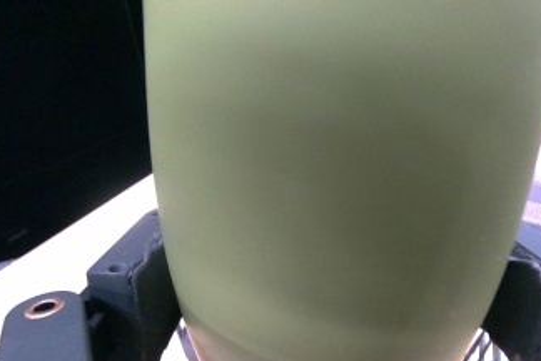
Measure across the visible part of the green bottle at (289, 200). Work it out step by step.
Actual span ≈ 5.9 cm
Opposite edges: (157, 200), (525, 200)
Span in the image = 525 − 157 = 368 px
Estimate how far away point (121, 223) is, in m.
0.48
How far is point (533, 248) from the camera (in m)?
0.07
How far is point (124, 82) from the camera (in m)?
1.19
